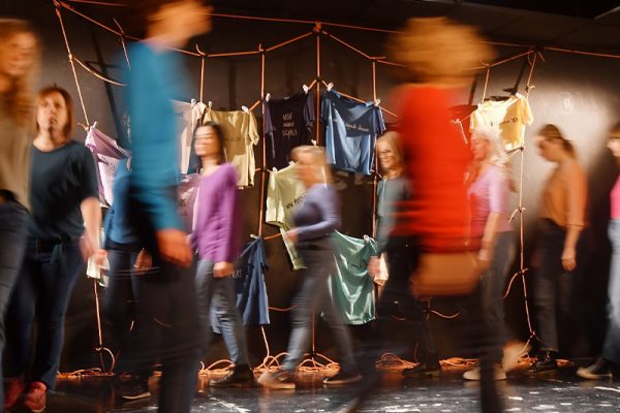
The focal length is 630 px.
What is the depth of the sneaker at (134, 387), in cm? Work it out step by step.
Edge pixels: (119, 392), (150, 392)
True span parallel to the image plane ≈ 15.9 cm
Apparent span = 150 - 119 = 31 px
Distance = focal length × true span / apparent span = 630 × 15.9 / 31 = 323.1 cm
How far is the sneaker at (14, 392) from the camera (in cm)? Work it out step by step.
Edge pixels: (13, 377), (12, 409)
True span parallel to the image plane ≈ 14.6 cm
Apparent span = √((13 - 12)² + (409 - 377)²) = 32 px
Distance = focal length × true span / apparent span = 630 × 14.6 / 32 = 287.4 cm
